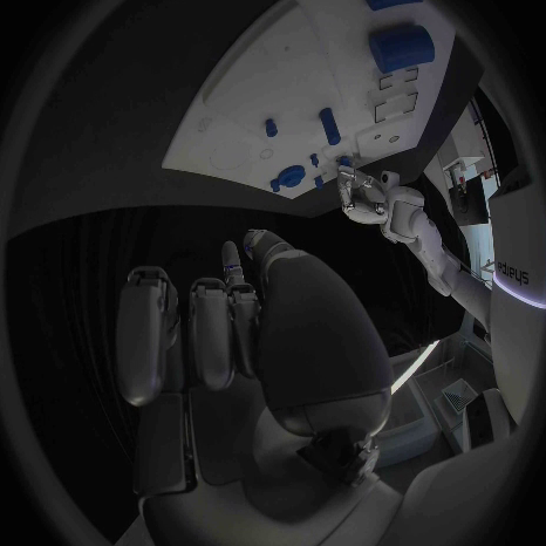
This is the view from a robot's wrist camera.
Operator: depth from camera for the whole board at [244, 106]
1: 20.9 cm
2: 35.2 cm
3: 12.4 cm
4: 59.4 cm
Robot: 3
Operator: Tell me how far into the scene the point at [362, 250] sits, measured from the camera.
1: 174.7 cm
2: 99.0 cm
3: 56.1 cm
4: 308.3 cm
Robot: 2
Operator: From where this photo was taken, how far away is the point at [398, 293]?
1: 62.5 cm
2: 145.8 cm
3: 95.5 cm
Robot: 3
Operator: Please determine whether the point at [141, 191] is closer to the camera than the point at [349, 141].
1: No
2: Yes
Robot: 2
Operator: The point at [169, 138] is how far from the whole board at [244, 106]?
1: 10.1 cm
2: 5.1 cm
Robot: 1
